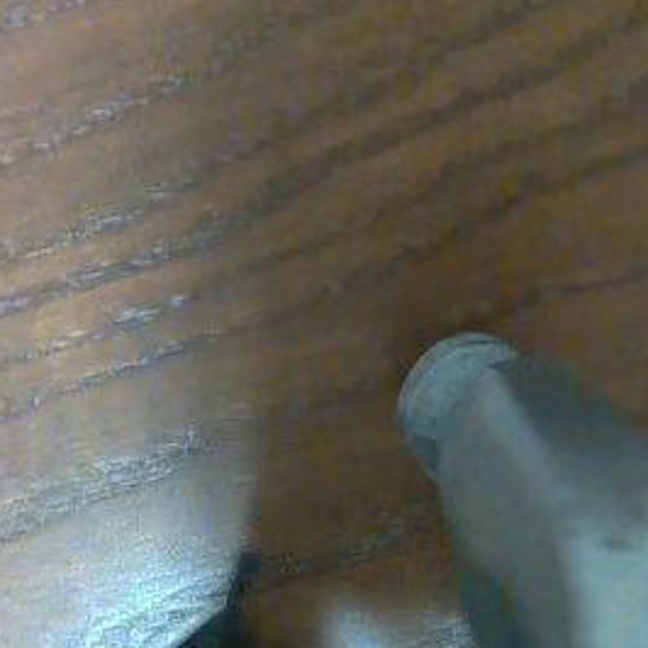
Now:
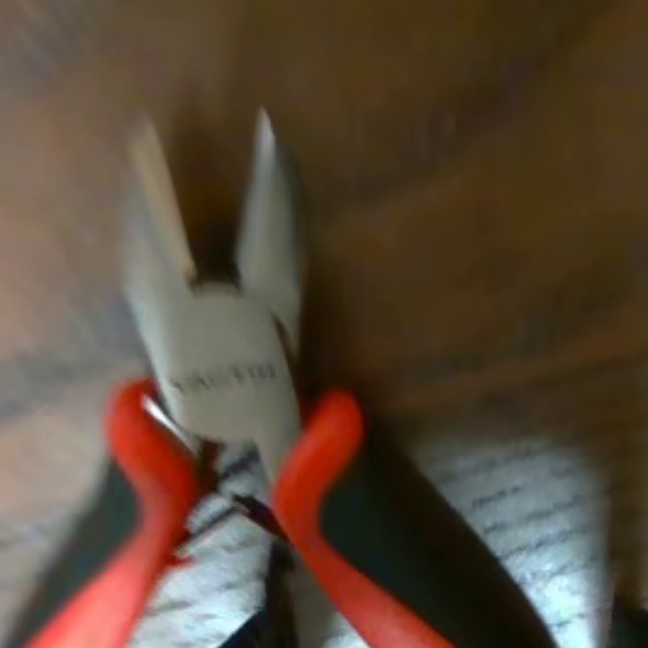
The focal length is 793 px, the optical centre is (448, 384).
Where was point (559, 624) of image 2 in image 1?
out of view
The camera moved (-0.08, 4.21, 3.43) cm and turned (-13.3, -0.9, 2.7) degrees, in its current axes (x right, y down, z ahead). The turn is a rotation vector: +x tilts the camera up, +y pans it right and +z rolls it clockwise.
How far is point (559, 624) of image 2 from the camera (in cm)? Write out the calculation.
Same point in image 1: out of view, so can't triangulate
Depth by eye ~ 9.4 cm
